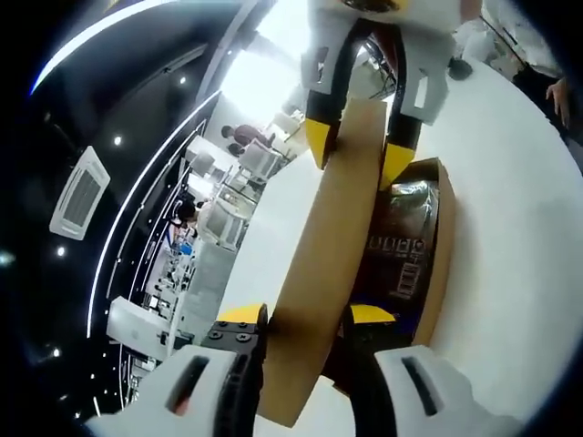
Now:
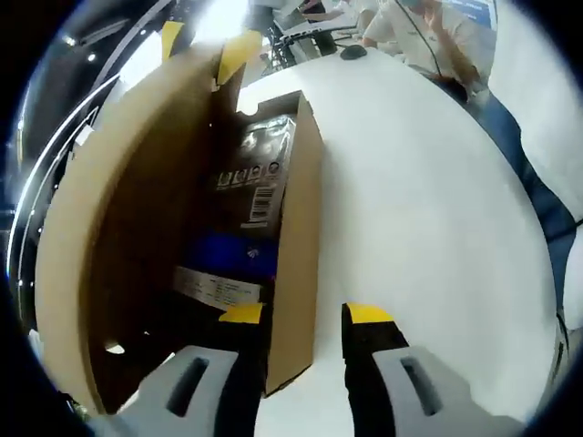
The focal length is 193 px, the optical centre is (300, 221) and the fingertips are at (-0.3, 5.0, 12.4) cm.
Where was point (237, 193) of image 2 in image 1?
[387, 262]
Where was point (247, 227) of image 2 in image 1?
[394, 295]
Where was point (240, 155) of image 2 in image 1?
[388, 221]
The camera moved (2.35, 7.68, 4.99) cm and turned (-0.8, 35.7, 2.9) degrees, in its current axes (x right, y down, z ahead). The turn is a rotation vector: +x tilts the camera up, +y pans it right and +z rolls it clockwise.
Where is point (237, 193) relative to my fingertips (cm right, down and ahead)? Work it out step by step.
In image 1: (387, 262)
Lens distortion: too large to triangulate
Depth ≈ 18.4 cm
Right of the camera ≈ -6.3 cm
Down from the camera ≈ -2.8 cm
From the fingertips = (right, down, depth) - fingertips = (-6.3, -2.8, 18.4) - (-0.3, 5.0, 12.4) = (-6.0, -7.8, 6.0) cm
Between the fingers? no
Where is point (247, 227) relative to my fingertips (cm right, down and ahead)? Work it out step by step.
In image 1: (394, 295)
Lens distortion: too large to triangulate
Depth ≈ 16.2 cm
Right of the camera ≈ -4.6 cm
Down from the camera ≈ 0.5 cm
From the fingertips = (right, down, depth) - fingertips = (-4.6, 0.5, 16.2) - (-0.3, 5.0, 12.4) = (-4.3, -4.5, 3.8) cm
Between the fingers? no
